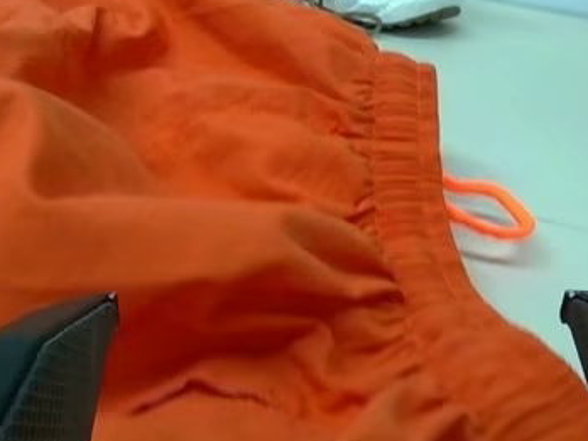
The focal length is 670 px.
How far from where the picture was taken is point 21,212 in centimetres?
16.2

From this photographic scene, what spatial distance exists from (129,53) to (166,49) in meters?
0.026

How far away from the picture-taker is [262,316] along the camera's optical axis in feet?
0.594

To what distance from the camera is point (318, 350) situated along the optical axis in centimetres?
18.3

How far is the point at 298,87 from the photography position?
0.989 feet

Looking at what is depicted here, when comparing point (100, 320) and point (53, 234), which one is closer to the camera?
point (100, 320)

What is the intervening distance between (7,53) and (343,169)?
0.133m

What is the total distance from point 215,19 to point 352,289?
191mm

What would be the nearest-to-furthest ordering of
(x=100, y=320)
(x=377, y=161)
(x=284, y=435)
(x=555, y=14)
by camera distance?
(x=100, y=320), (x=284, y=435), (x=377, y=161), (x=555, y=14)

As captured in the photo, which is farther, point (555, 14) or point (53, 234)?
point (555, 14)

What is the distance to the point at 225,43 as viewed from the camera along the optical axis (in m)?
0.329

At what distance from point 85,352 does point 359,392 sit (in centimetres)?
9.8

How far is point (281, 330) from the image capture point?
0.184m

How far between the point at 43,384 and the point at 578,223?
10.40 inches

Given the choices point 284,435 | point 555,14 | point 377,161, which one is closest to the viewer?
point 284,435

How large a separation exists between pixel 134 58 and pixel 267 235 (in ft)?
0.531

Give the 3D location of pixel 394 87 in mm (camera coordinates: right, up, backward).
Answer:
(44, 59, -299)

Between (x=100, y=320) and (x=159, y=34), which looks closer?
(x=100, y=320)

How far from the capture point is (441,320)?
0.647 ft

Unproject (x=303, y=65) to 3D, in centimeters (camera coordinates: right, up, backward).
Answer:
(0.4, 7.1, -31.0)

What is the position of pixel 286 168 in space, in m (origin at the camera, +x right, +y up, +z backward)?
(-0.003, 0.019, -0.249)

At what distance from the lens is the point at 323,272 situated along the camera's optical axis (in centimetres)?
18.9

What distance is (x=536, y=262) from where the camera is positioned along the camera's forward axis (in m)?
0.255
